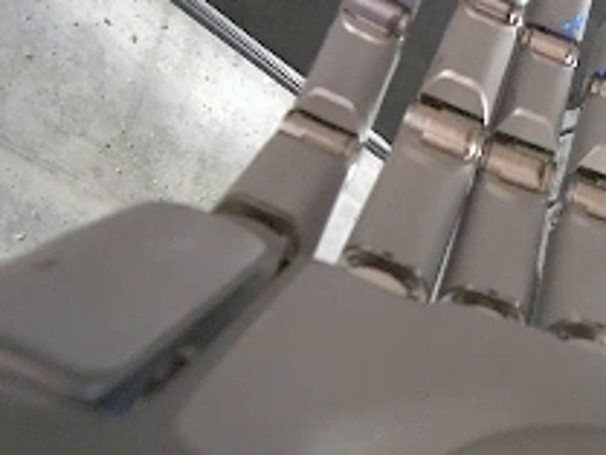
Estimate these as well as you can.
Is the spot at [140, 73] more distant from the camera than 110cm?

Nope

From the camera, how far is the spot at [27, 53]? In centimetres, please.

75.4

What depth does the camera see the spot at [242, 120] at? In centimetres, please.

95.8

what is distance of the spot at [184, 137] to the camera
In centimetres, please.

87.8

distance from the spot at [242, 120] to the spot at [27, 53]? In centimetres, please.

27.2

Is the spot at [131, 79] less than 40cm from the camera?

Nope

